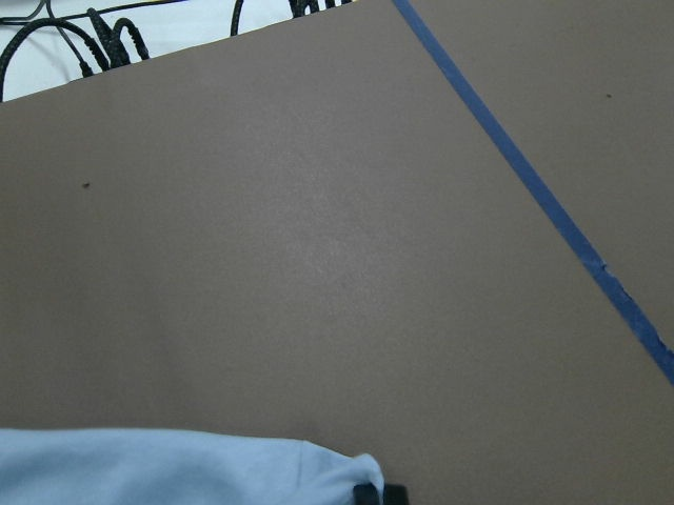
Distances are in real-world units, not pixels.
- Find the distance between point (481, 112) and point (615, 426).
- Estimated: 176 mm.
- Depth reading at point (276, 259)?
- Maybe 235 mm.
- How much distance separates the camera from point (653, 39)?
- Point (653, 39) sits about 312 mm away.
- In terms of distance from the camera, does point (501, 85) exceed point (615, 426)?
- Yes.
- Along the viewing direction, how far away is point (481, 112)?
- It's 281 mm away.
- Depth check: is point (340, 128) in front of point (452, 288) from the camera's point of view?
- No.
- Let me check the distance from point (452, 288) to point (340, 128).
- roughly 111 mm
